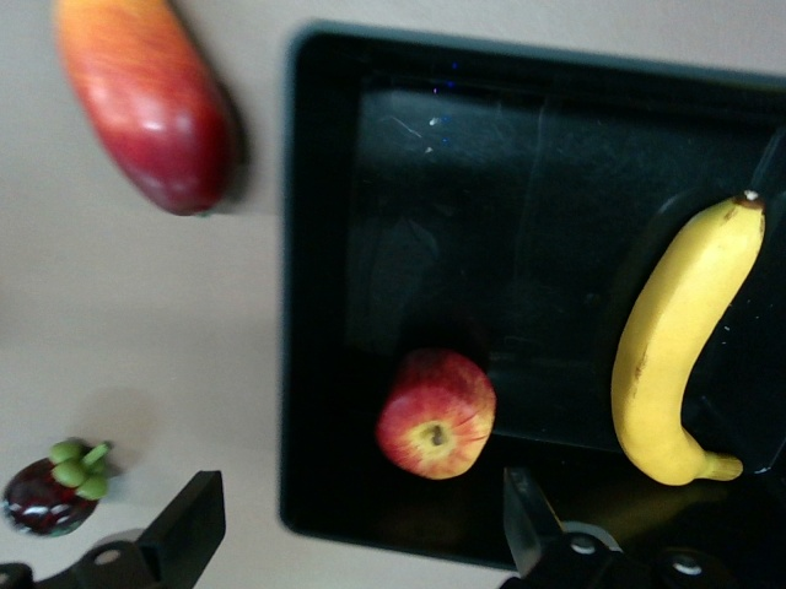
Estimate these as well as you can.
end effector approach offset of the apple at (436, 414):
0.091m
the dark purple mangosteen at (55, 490) gripper-relative location:
Left: 0.237m, then down: 0.091m, then forward: 0.170m
Vertical TCP aim correction toward the banana at (678, 350) (wrist cam):
Up
the banana at (678, 350) approach depth from the gripper tips:
0.093m
lateral gap from the jaws to the banana at (678, 350):
Right: 0.162m
